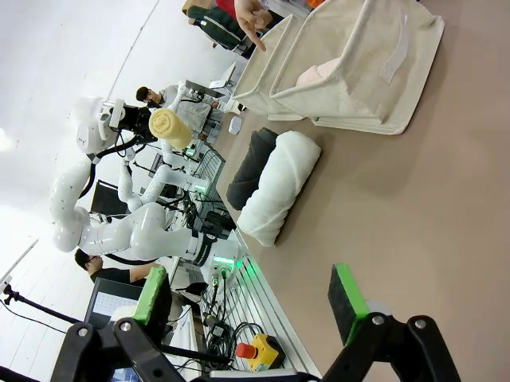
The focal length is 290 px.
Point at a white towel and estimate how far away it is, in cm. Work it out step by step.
Pixel: (292, 159)
Edge pixels: (253, 236), (303, 135)
Apparent size = sqrt((303 - 253)^2 + (236 - 135)^2) = 113 px
Physical size: about 20.4 cm
Depth = focal length * physical size / apparent size = 290 * 20.4 / 113 = 52.4 cm
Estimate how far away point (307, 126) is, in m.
0.624
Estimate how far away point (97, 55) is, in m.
3.672
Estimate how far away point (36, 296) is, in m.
3.071
